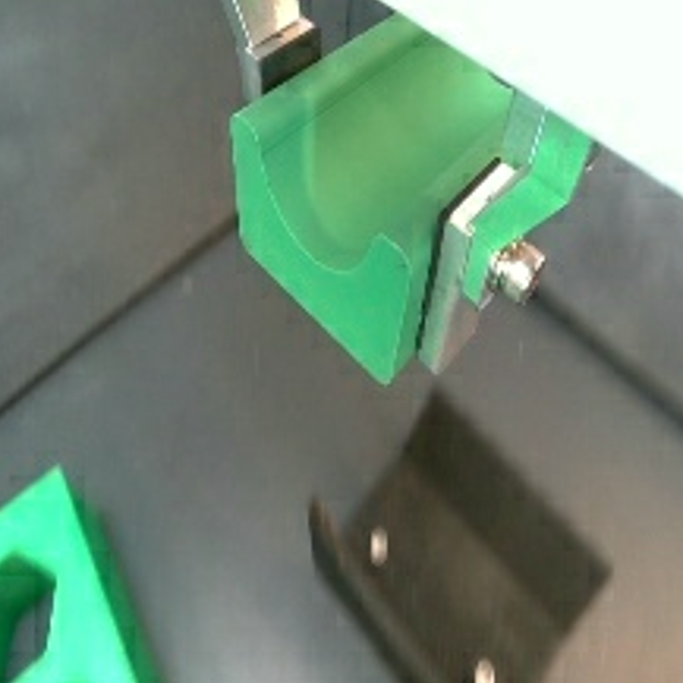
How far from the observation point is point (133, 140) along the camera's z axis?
1.195 feet

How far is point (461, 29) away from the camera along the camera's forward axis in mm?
79

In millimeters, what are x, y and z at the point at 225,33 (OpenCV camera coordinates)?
(-94, -186, 394)

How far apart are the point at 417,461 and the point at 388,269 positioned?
0.21m

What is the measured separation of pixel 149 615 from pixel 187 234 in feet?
0.70

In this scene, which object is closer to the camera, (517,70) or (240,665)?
(517,70)

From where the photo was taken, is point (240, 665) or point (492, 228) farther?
point (240, 665)

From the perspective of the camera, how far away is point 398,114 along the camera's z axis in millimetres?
159

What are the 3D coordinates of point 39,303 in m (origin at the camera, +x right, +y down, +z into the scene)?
(-0.213, -0.020, 0.339)

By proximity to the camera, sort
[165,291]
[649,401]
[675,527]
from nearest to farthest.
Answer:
[675,527] < [649,401] < [165,291]

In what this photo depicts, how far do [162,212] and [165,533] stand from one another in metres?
0.18

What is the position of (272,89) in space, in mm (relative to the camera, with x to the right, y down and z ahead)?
(-20, -55, 143)

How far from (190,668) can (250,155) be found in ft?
0.74

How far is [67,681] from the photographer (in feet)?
0.72

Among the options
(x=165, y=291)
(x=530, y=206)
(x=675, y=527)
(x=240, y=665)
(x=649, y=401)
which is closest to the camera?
(x=530, y=206)

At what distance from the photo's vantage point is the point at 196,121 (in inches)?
15.26

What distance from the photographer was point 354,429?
0.33 m

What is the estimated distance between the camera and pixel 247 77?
0.472 ft

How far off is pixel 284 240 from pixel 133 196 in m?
0.27

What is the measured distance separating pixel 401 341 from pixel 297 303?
0.27 meters

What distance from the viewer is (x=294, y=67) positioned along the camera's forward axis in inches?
5.73

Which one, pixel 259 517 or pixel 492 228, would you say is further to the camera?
pixel 259 517

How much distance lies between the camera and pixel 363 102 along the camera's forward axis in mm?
157
